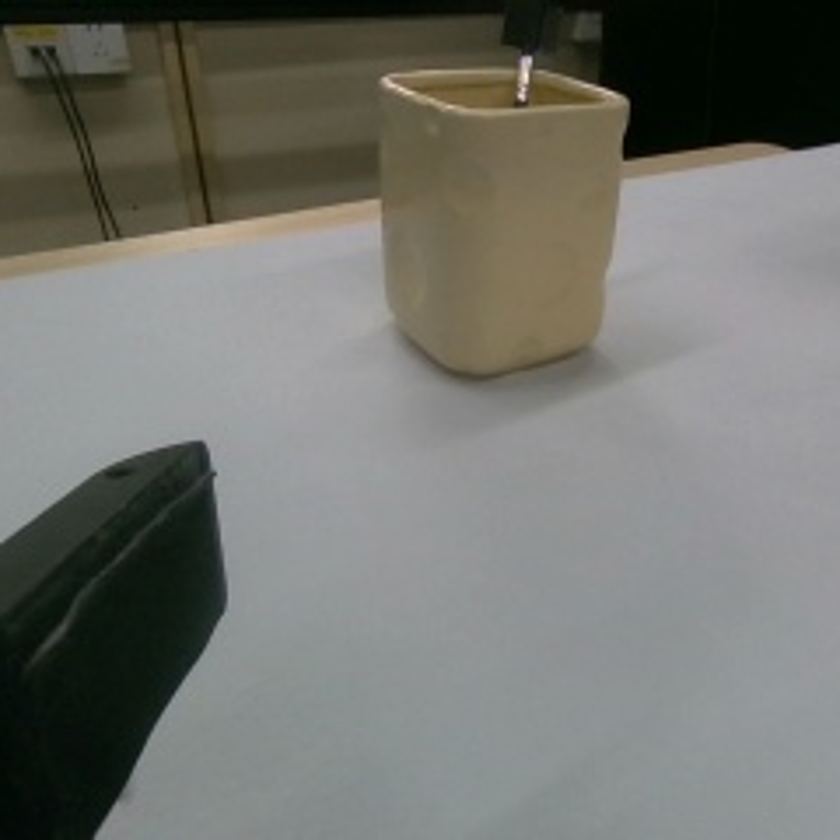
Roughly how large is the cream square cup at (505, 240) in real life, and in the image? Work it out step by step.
Actual size ~ 13.3 cm
Endpoints: (505, 71), (505, 369)
Size in pixels = 369 - 71 = 298 px
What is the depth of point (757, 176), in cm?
59.7
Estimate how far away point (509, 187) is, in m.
0.273
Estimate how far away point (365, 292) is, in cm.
39.1
